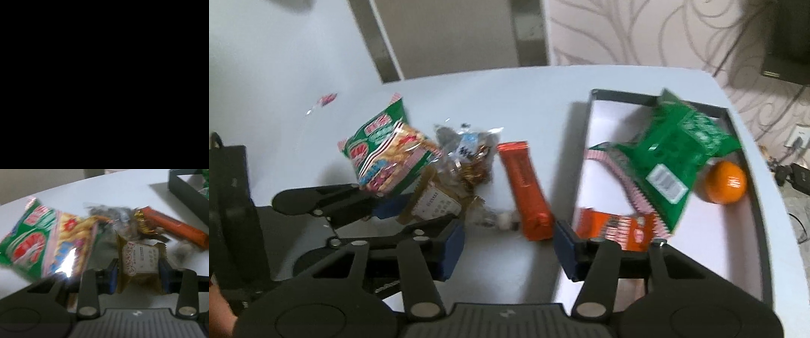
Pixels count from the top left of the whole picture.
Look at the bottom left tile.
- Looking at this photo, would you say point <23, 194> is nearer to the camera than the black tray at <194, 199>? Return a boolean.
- False
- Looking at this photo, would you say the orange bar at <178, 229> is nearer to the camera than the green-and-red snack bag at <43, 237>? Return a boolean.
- False
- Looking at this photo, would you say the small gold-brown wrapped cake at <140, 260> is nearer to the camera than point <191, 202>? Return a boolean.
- True
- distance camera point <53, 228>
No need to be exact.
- 0.17 m.
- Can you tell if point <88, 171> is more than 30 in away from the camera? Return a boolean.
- False
